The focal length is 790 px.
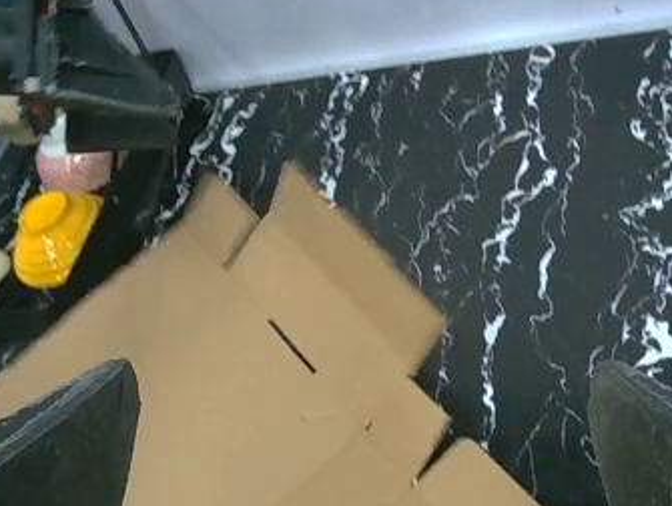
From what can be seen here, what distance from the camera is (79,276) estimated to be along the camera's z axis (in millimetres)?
771

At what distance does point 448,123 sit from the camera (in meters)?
0.79

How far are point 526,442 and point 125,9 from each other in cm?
69.5

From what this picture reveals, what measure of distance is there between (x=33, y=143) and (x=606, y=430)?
1013 millimetres

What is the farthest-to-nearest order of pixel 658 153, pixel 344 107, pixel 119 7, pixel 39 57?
1. pixel 119 7
2. pixel 344 107
3. pixel 658 153
4. pixel 39 57

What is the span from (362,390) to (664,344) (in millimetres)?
233

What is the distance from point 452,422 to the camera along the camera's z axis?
58.3 centimetres

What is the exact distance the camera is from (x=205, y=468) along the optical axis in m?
0.64

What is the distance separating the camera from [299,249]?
72.3 cm

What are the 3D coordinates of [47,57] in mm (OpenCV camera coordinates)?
(-172, -117, 478)

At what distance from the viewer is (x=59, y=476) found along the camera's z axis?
112mm

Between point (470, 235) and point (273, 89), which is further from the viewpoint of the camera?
point (273, 89)

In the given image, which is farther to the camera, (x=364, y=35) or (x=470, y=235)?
(x=364, y=35)

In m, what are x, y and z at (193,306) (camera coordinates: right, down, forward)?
(-0.135, 0.051, 0.752)

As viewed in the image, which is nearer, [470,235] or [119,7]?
[470,235]

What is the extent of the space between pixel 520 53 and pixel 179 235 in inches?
15.60

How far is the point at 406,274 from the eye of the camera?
2.254 ft

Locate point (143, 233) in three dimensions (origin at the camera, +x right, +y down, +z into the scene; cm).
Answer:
(-20.8, -2.0, 86.2)

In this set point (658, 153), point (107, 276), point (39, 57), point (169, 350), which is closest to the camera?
point (39, 57)

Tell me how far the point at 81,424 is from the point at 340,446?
1.648 ft

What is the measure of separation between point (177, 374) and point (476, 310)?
0.906ft

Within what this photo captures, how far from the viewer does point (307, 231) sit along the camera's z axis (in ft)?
2.37

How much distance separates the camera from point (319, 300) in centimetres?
68.9
